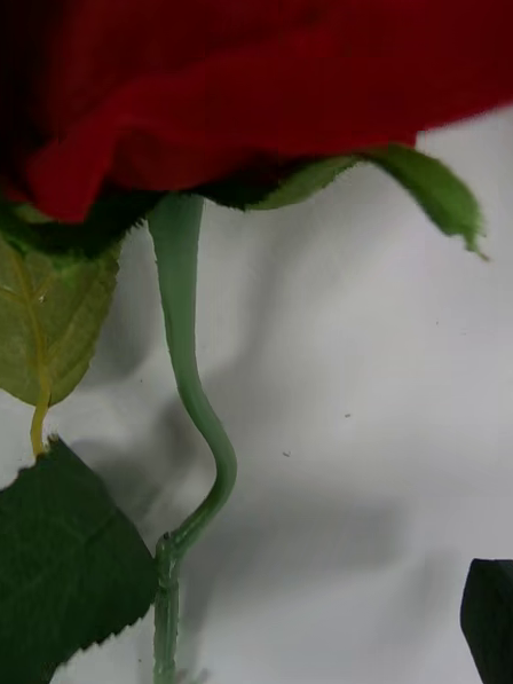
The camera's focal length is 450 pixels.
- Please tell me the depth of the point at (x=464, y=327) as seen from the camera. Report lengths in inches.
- Around 4 inches
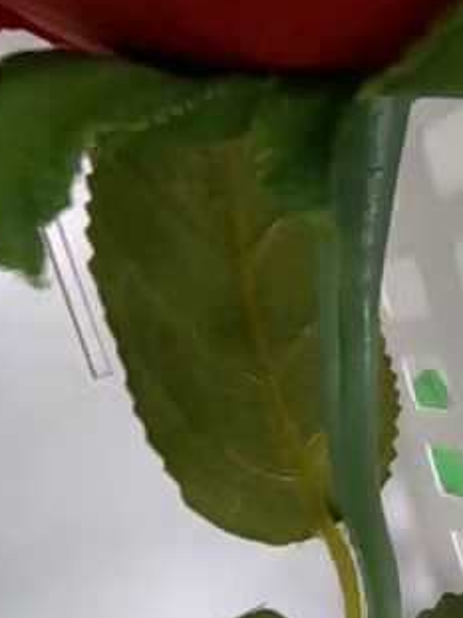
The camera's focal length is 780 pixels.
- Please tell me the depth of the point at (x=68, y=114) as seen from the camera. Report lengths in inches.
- Around 3 inches
